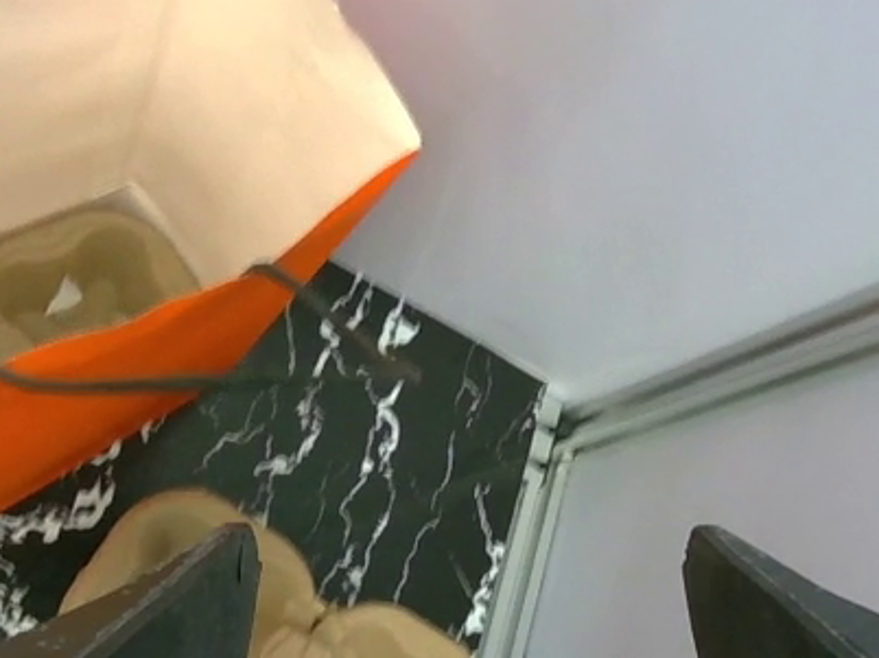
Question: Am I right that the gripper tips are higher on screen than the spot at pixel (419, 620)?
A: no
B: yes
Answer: B

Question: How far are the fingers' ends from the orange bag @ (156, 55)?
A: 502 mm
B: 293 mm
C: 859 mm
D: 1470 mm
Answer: B

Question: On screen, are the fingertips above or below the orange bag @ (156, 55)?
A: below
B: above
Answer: A

